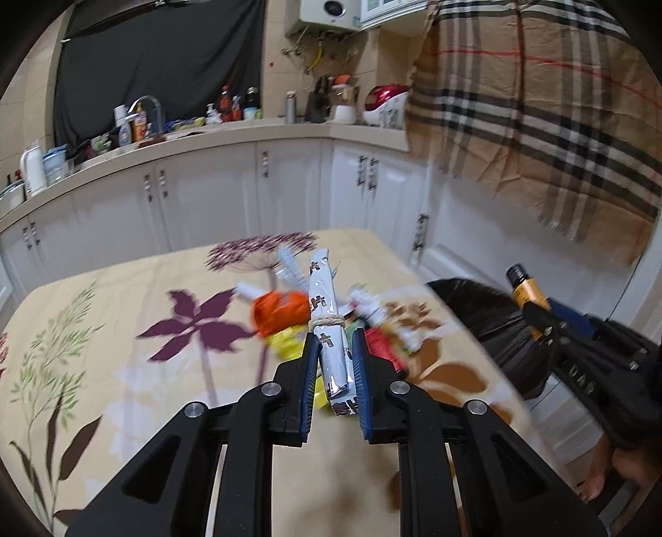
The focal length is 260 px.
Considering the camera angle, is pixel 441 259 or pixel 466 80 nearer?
pixel 466 80

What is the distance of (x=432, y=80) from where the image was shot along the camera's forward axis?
17.63 inches

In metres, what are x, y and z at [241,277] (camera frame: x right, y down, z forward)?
(-0.118, 0.001, 0.307)

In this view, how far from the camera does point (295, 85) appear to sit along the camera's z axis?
1.233 meters

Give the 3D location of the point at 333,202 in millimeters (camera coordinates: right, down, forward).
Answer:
(-7, -362, 1193)

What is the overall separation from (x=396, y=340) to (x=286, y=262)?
140 mm

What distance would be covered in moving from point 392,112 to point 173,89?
1284 millimetres

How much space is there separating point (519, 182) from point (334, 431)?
491mm

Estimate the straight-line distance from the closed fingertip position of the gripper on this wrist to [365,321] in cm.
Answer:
11.6

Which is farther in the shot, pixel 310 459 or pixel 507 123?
pixel 507 123

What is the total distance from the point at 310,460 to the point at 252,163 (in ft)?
3.465

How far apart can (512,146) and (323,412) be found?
514mm

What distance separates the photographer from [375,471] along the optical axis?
133 mm

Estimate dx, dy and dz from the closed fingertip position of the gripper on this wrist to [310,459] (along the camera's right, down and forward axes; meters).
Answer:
(-0.017, 0.090, 0.010)

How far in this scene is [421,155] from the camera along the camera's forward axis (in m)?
0.554

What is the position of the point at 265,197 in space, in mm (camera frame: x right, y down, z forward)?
(-306, -355, 1061)

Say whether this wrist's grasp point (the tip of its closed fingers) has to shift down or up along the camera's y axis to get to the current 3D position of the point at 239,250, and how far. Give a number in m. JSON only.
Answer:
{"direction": "up", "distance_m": 0.076}

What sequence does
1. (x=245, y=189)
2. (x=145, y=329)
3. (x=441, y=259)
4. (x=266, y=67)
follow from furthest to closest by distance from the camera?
(x=266, y=67) → (x=245, y=189) → (x=441, y=259) → (x=145, y=329)

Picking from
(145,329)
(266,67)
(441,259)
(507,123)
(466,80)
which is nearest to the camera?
(145,329)

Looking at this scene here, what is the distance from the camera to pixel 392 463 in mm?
138

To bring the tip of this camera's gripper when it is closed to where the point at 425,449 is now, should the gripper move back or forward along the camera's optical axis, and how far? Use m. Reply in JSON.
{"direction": "back", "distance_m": 0.080}

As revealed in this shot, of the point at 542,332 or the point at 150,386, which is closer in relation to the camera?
the point at 542,332

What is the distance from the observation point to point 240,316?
0.828 feet

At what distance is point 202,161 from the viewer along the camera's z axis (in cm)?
84.0

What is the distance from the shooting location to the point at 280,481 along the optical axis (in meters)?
0.125

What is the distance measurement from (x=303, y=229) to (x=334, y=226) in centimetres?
15.9

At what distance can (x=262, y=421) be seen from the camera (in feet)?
0.203
